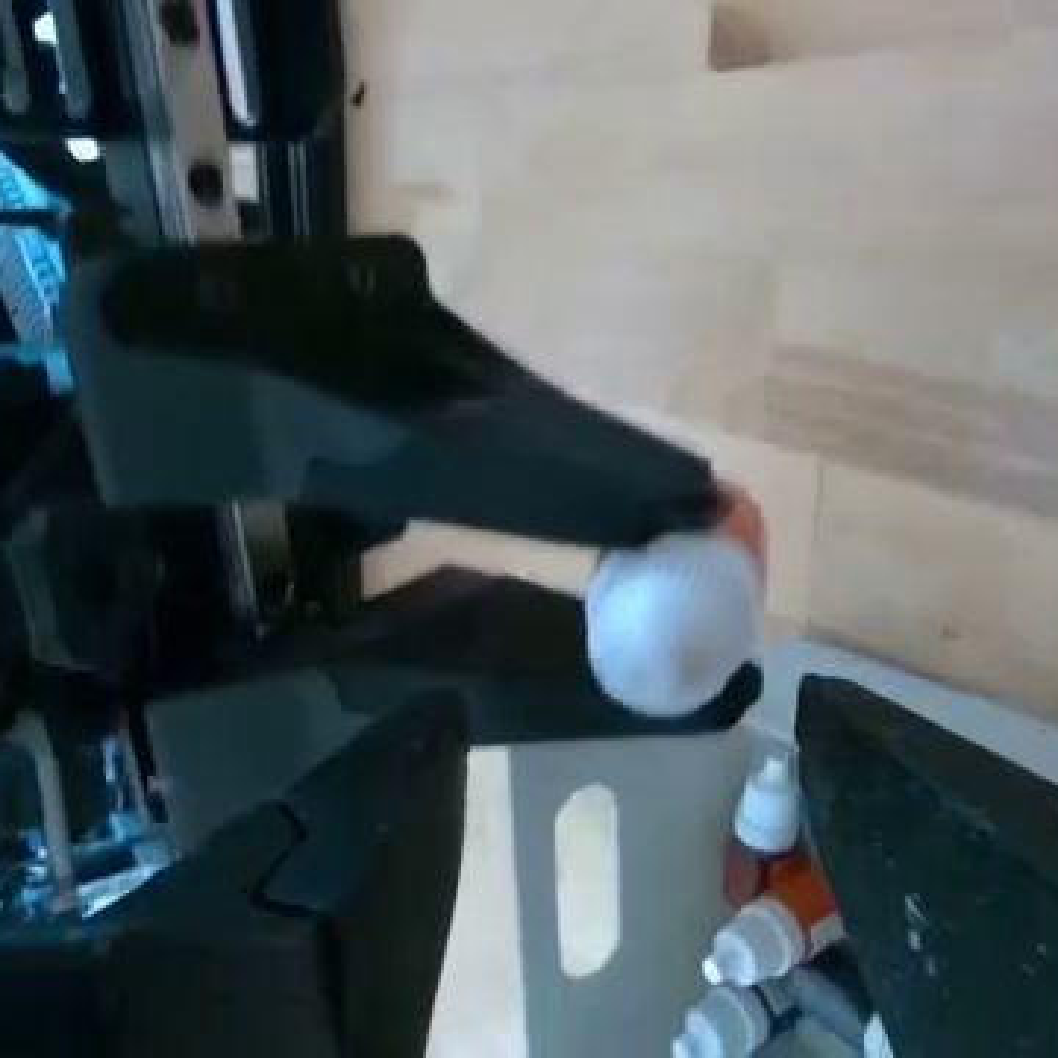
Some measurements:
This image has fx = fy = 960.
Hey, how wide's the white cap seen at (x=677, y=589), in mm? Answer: Approx. 16 mm.
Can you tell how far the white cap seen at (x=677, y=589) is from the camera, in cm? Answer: Approx. 8.9 cm.
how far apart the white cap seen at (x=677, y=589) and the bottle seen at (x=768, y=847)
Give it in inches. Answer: Approx. 7.1 in.
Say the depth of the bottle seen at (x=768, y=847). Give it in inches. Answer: Approx. 9.7 in.
